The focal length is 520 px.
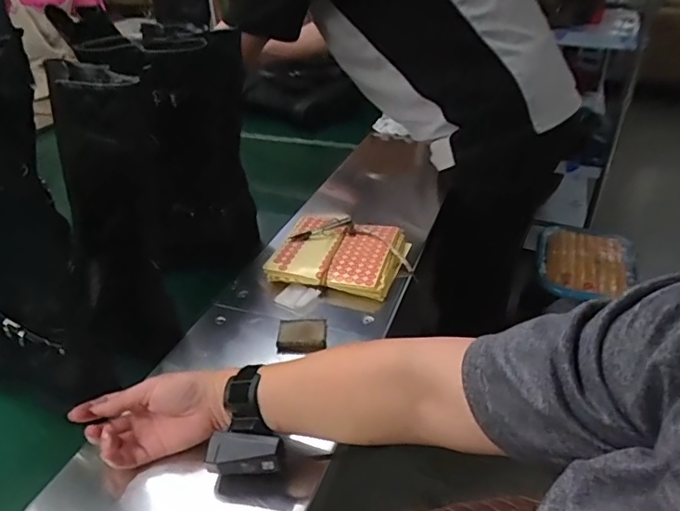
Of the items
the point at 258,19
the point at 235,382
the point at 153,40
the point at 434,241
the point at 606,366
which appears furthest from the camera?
the point at 434,241

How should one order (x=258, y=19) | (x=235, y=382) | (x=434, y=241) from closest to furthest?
1. (x=235, y=382)
2. (x=258, y=19)
3. (x=434, y=241)

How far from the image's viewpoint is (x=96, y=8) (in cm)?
109.3

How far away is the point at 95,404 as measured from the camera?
1.672ft

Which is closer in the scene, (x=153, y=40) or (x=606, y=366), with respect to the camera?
(x=606, y=366)

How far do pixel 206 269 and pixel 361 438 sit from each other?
0.438 m

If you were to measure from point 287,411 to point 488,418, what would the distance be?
7.81 inches

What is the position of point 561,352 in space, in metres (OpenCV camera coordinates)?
(0.124, 0.054, 0.292)

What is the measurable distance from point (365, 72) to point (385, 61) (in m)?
0.060

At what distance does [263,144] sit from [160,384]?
88.6 centimetres

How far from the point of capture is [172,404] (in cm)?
50.6

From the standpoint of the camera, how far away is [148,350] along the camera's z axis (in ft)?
2.413

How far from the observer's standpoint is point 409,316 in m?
1.961

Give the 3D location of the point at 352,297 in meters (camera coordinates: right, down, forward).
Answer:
(0.017, 0.059, 0.732)

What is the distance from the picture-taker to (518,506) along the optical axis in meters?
0.508

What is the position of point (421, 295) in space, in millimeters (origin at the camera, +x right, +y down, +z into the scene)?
(299, 148, 1912)

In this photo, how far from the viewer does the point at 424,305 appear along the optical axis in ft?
6.346

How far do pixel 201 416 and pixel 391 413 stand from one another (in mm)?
199

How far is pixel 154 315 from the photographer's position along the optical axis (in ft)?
2.402

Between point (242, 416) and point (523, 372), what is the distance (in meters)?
0.280

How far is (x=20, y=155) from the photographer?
2.308ft

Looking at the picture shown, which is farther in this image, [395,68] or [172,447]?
[395,68]

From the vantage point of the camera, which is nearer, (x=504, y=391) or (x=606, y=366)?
(x=606, y=366)
